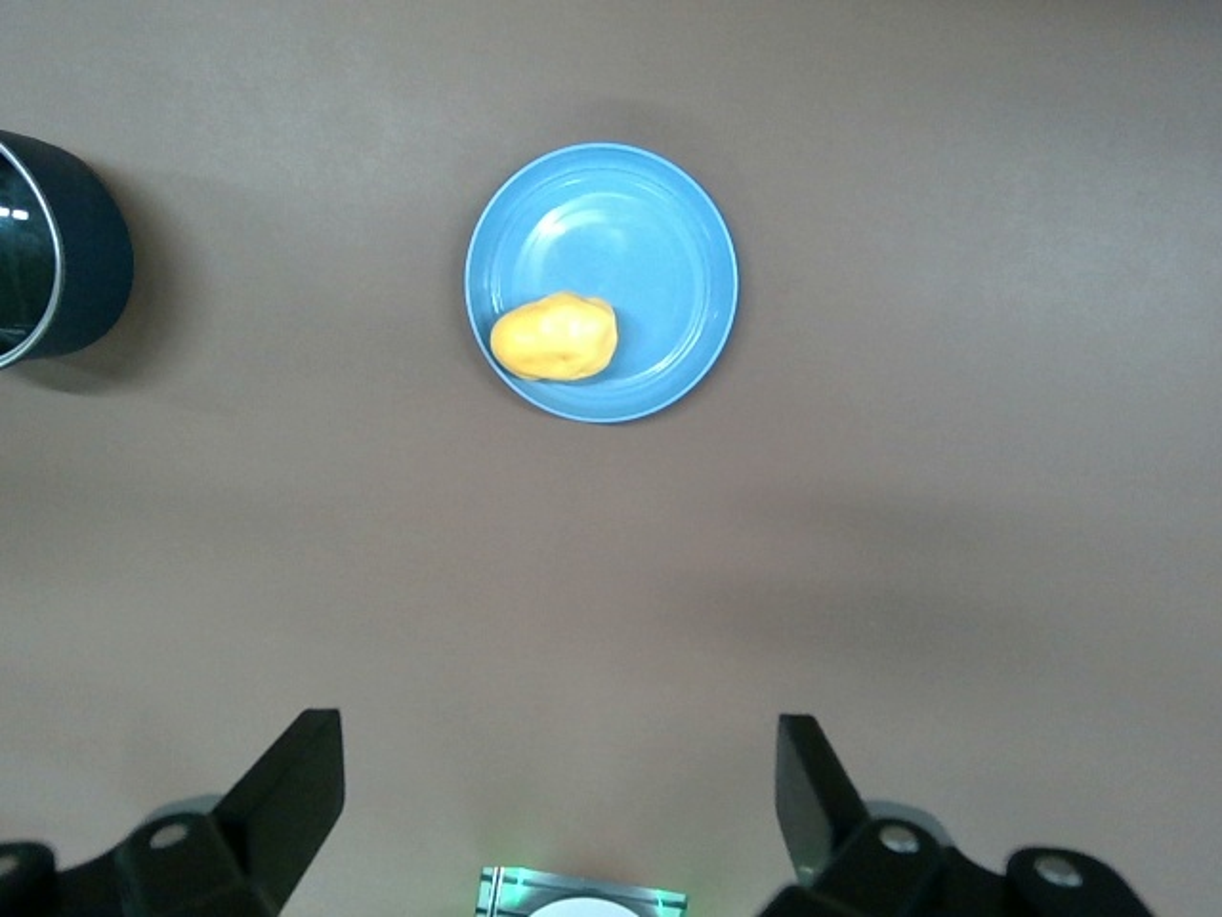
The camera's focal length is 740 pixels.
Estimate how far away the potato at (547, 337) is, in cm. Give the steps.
Physical span ≈ 9.1 cm
Opposite edges: (491, 337), (619, 337)
Span in pixels = 619 − 491 = 128 px
Depth = focal length × physical span ÷ span in pixels = 740 × 9.1 ÷ 128 = 52.6 cm
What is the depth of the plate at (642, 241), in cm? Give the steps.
Physical span ≈ 20.0 cm
Opposite edges: (503, 185), (699, 381)
Span in pixels = √((699 − 503)² + (381 − 185)²) = 277 px
Depth = focal length × physical span ÷ span in pixels = 740 × 20.0 ÷ 277 = 53.4 cm
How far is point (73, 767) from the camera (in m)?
0.661
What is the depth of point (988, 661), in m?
0.632
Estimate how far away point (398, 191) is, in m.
0.547
